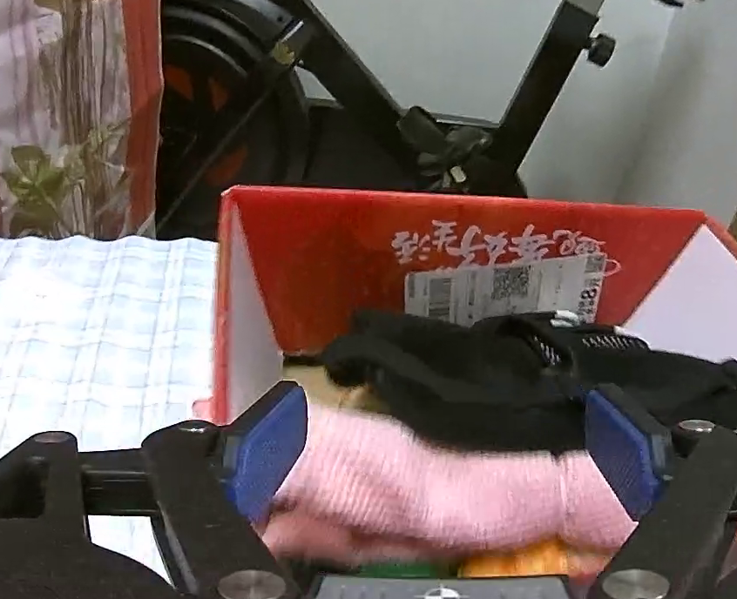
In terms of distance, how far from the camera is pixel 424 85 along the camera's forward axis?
128.0 centimetres

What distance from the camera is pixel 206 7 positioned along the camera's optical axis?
95.4 cm

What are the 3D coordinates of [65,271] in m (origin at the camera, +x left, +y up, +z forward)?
(0.236, 0.018, 0.466)

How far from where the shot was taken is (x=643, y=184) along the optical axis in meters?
1.24

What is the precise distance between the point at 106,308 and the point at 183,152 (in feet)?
2.41

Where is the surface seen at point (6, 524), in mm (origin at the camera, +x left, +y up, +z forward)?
(46, -29, 69)

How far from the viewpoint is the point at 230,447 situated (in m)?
0.10

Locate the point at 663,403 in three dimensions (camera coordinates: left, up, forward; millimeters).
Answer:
(-149, -56, 306)

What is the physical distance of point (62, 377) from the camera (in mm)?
384

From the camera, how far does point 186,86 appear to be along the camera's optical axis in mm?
1043

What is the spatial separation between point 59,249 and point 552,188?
114.5 centimetres

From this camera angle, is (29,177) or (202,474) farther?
(29,177)

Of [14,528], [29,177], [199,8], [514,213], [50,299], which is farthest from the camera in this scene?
[199,8]

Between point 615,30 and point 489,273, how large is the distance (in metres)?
1.02

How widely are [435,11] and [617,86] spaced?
0.41 meters

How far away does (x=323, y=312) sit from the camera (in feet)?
1.27

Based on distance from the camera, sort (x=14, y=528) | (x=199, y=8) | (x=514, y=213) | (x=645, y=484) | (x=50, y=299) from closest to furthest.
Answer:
1. (x=14, y=528)
2. (x=645, y=484)
3. (x=514, y=213)
4. (x=50, y=299)
5. (x=199, y=8)

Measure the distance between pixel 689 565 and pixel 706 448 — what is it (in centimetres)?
3.4

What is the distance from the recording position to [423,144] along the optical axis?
86.6 cm

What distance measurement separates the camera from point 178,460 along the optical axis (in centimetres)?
9.3

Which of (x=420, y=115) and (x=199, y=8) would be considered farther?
(x=199, y=8)

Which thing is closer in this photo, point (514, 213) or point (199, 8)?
point (514, 213)

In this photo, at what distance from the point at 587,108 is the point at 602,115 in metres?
0.04
